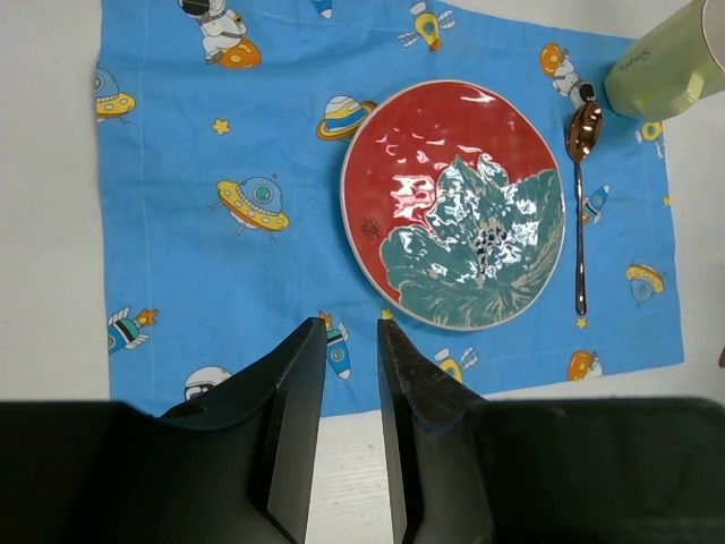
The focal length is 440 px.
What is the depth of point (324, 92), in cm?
36.2
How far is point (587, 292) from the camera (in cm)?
44.0
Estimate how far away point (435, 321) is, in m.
0.363
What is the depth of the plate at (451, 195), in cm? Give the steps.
Physical size ≈ 21.5 cm
Edges: (453, 81), (453, 329)
Apparent size = 329 - 81 = 248 px
Distance = focal length · physical size / apparent size = 440 · 21.5 / 248 = 38.1 cm
